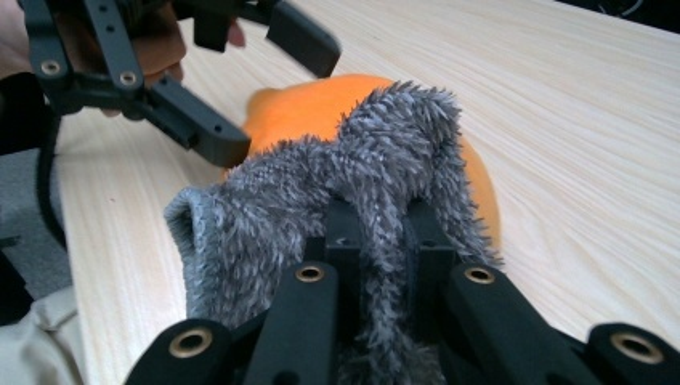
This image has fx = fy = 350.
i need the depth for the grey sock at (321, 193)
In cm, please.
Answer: 10 cm
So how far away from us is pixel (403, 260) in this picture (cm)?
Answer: 8 cm
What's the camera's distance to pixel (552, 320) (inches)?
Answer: 7 in
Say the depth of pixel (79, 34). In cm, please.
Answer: 15 cm
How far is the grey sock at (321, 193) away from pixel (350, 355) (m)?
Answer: 0.04 m
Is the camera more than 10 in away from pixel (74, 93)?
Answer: No
